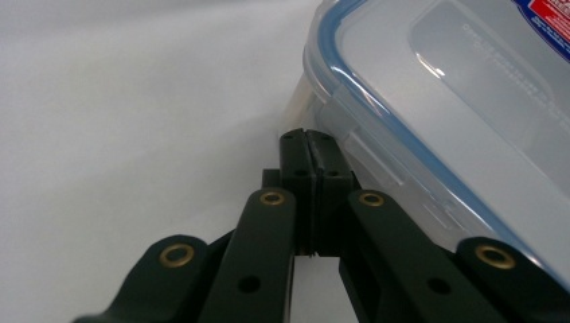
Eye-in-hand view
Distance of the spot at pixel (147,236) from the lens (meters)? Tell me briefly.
The spot at pixel (147,236) sits 0.111 meters from the camera.

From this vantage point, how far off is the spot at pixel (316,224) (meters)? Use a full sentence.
In this image, the depth of the spot at pixel (316,224) is roughly 0.086 meters.

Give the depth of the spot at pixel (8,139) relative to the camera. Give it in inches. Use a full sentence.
The distance from the camera to the spot at pixel (8,139) is 4.3 inches.

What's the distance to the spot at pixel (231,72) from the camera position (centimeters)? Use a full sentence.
The spot at pixel (231,72) has a depth from the camera of 14.5 centimeters.

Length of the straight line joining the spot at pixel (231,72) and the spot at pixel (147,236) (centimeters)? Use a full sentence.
The 3D distance between the spot at pixel (231,72) and the spot at pixel (147,236) comes to 8.5 centimeters.

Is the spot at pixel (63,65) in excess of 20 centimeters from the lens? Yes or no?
no

